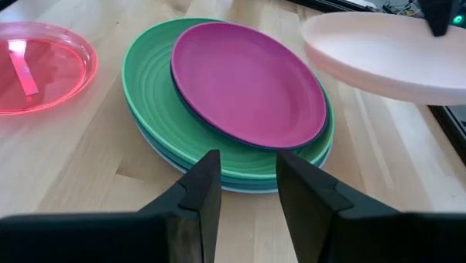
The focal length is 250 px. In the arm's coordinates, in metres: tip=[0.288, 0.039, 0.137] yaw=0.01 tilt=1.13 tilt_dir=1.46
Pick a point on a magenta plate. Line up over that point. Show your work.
Magenta plate: pixel (244, 84)
Spot straight below the gripper: (194, 257)
Error right in the image ≈ 0.039 m
Error up in the image ≈ 0.182 m
Image right, in the arm's axes = (cos(yaw), sin(yaw)) = (cos(0.01), sin(0.01)) = (1.000, 0.010)
Image up, in the arm's axes = (-sin(yaw), cos(yaw)) = (-0.010, 1.000)
Move = error right × image right + error up × image up = 0.039 × (1.000, 0.010) + 0.182 × (-0.010, 1.000) = (0.037, 0.182) m
New position = tip + move = (0.288, 0.039) + (0.037, 0.182) = (0.325, 0.221) m
Distance to move = √(0.037² + 0.182²) = 0.186 m
Lined up before moving (within 0.02 m)? 0.186 ≥ 0.02, so no
